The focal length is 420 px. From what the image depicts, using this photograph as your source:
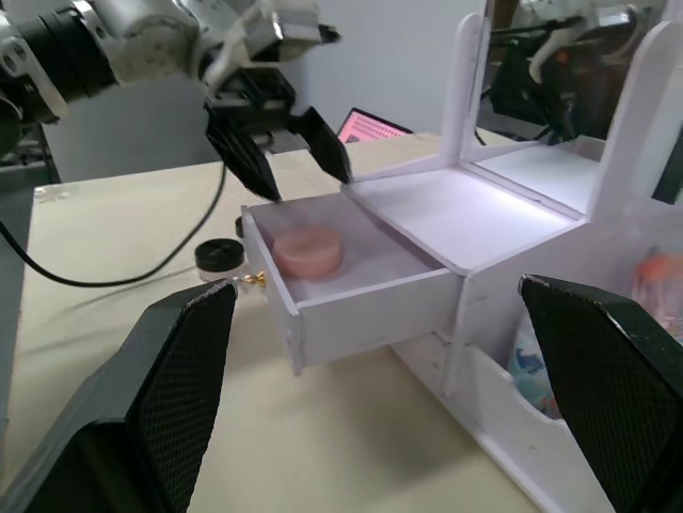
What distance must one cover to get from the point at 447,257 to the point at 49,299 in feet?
1.225

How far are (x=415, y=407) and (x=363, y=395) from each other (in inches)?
1.47

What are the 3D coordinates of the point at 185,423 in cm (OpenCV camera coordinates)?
(-2.6, 2.8, 7.0)

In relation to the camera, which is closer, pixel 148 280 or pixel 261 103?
pixel 261 103

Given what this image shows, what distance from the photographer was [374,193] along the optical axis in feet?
1.101

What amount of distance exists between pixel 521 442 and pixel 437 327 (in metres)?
0.079

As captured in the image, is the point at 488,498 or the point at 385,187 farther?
the point at 385,187

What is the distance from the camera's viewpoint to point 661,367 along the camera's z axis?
0.061 m

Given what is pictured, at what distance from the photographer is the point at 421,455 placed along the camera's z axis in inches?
10.34

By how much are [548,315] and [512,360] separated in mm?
175

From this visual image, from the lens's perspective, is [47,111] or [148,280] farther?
[148,280]

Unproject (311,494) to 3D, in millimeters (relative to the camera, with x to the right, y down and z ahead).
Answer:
(-16, 138, 242)

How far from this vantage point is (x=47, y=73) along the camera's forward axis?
26.5 centimetres

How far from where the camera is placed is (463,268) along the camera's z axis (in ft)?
0.783

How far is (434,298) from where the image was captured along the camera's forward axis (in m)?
0.249

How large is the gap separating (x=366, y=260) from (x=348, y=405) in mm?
107

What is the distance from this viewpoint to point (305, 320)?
0.217 meters

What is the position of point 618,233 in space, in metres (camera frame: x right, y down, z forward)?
(0.195, -0.015, 0.291)

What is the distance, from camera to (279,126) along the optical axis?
31.2 centimetres

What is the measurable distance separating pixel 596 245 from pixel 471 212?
0.086 meters

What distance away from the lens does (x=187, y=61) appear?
11.59 inches
